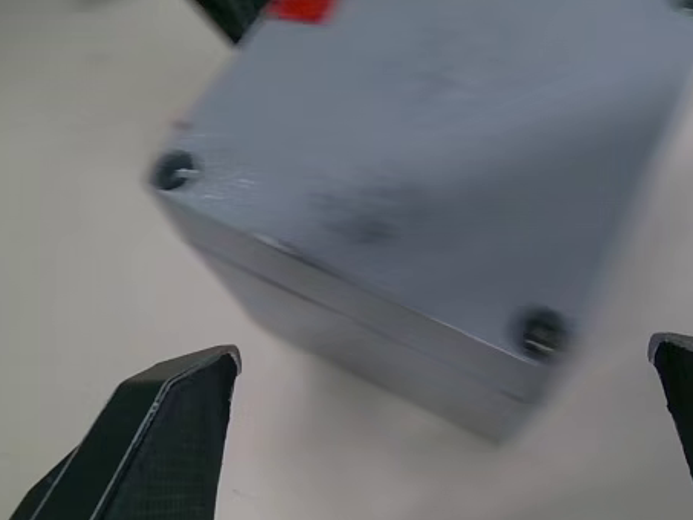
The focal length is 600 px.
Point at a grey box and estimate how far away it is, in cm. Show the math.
Pixel: (406, 173)
Opposite edges: (234, 55), (620, 222)
Span in pixels = sqrt((620 - 234)^2 + (222 - 55)^2) = 421 px
Actual span ≈ 7.2 cm
Distance from the camera = focal length * actual span / span in pixels = 600 * 7.2 / 421 = 10.3 cm
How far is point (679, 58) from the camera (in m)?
0.10
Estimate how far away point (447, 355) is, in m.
0.10
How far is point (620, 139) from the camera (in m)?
0.10
